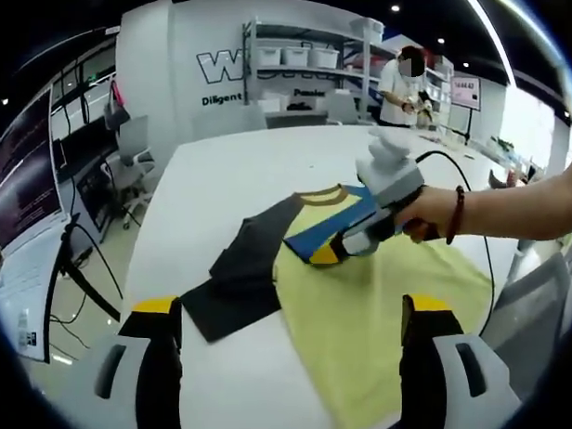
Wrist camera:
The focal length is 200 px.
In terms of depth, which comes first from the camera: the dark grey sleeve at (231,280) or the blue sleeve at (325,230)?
The dark grey sleeve.
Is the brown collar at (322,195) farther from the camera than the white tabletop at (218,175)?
Nope.
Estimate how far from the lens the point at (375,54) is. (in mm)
Approximately 2208 mm.
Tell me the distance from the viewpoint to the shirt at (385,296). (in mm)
Approximately 234 mm.
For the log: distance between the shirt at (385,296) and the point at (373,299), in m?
Approximately 0.020 m.
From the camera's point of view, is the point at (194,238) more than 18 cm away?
Yep.
